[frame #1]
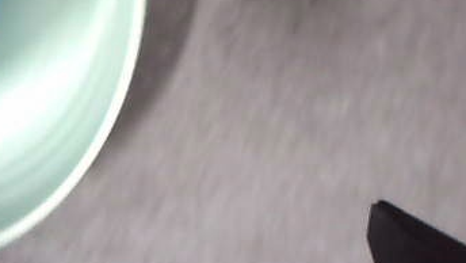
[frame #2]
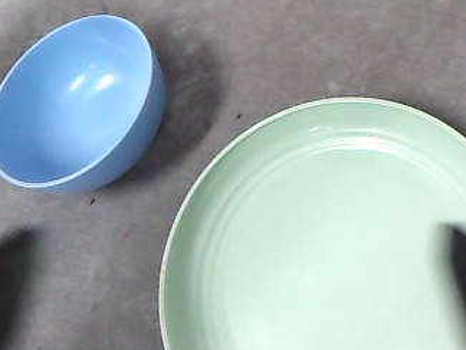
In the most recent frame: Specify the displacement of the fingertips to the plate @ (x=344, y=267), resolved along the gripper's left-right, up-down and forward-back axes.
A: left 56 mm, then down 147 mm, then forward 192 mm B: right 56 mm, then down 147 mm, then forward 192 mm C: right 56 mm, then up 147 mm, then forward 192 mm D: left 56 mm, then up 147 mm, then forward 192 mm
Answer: B
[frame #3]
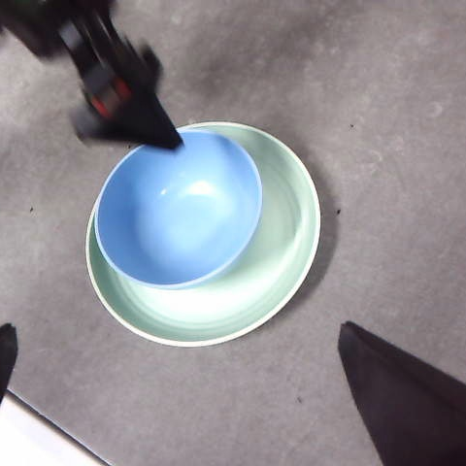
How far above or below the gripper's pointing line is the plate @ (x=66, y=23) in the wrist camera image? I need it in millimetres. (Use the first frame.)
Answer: Up 12 mm
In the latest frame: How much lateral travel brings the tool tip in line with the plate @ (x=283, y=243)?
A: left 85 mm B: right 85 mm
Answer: B
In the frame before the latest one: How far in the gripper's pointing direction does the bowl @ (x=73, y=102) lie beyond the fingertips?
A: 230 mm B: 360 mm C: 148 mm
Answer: B
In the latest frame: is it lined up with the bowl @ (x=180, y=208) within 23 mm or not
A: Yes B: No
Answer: B
